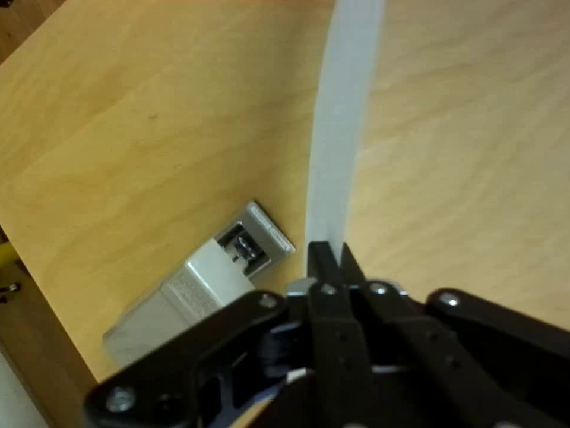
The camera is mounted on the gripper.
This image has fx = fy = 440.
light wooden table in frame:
YES
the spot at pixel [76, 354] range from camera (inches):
63.8
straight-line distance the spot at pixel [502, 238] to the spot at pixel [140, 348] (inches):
7.9
